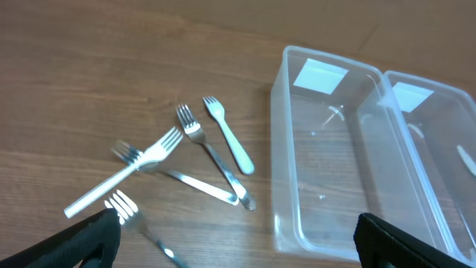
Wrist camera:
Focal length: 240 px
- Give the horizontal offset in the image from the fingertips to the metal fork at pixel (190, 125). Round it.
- Left by 8 cm.
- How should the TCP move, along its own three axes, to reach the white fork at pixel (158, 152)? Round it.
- Left by 12 cm / down by 10 cm / forward by 23 cm.
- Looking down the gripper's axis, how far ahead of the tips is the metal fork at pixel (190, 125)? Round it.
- 28 cm.
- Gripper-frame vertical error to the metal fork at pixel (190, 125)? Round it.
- Down by 8 cm.
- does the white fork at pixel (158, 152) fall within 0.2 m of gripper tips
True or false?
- False.
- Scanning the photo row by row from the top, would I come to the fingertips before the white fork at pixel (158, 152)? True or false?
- False.
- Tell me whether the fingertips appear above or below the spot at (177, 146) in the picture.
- Below.
